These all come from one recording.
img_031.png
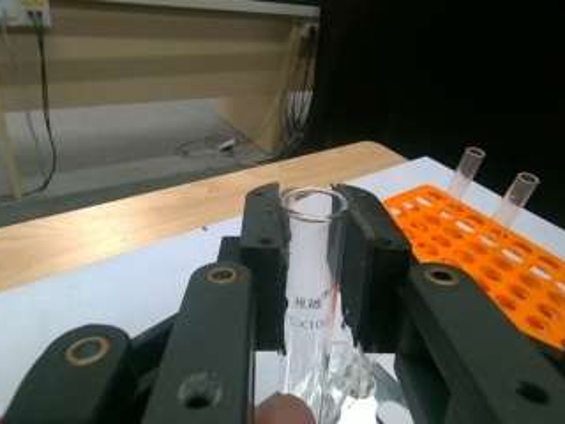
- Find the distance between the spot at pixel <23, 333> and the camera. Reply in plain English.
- From the look of it, the spot at pixel <23, 333> is 24.1 centimetres from the camera.
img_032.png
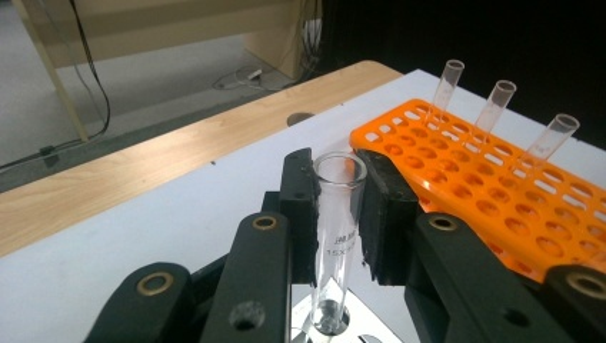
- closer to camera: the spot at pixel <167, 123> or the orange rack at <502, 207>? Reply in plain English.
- Weighing the spot at pixel <167, 123> against the orange rack at <502, 207> for camera distance, the nearer is the orange rack at <502, 207>.
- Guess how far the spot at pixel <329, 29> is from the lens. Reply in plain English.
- The distance between the camera and the spot at pixel <329, 29> comes out to 132.2 centimetres.
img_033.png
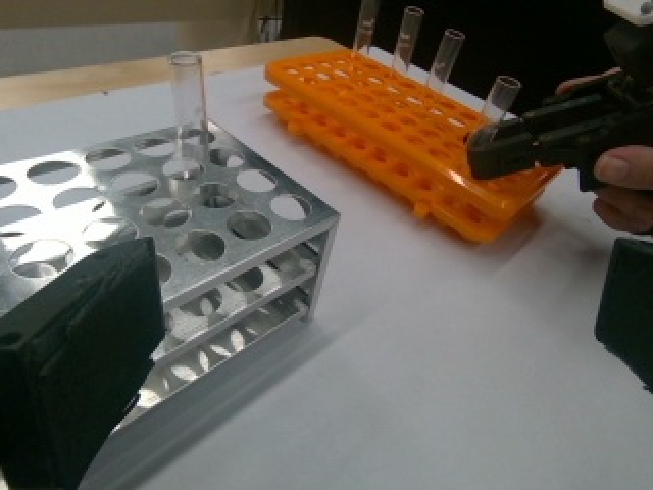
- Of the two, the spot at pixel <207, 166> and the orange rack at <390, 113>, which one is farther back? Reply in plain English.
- Of the spot at pixel <207, 166> and the orange rack at <390, 113>, the camera is farther from the orange rack at <390, 113>.
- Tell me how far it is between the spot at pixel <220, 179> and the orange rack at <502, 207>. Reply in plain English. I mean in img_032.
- The vector from the spot at pixel <220, 179> to the orange rack at <502, 207> has a length of 24.7 centimetres.
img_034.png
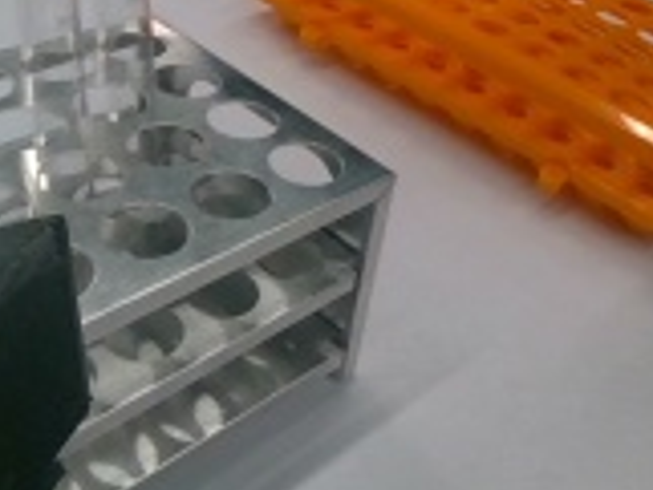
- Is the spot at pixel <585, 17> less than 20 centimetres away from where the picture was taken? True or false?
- false
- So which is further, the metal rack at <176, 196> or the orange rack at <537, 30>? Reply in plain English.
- Between the metal rack at <176, 196> and the orange rack at <537, 30>, the one lying at greater depth is the orange rack.
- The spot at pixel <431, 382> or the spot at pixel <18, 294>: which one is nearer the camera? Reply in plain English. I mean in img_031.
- Between the spot at pixel <431, 382> and the spot at pixel <18, 294>, the one closer to the camera is the spot at pixel <431, 382>.
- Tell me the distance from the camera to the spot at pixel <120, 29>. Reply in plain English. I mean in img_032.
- Along the camera's viewing axis, the spot at pixel <120, 29> is 119.2 centimetres out.
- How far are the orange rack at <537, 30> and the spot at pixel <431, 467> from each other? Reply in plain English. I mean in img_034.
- The orange rack at <537, 30> and the spot at pixel <431, 467> sit about 20.3 centimetres from each other.
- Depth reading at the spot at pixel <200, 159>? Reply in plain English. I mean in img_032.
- Relative to the camera, the spot at pixel <200, 159> sits at a depth of 35.7 centimetres.
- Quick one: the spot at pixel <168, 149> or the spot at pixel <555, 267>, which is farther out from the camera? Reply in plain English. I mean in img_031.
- When the spot at pixel <555, 267> and the spot at pixel <168, 149> are compared by camera distance, the farther is the spot at pixel <168, 149>.
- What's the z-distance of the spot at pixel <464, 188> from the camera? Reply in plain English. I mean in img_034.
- Looking through the camera, the spot at pixel <464, 188> is about 35.3 centimetres away.
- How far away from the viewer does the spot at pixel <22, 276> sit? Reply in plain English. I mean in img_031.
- The camera depth at the spot at pixel <22, 276> is 29.9 centimetres.
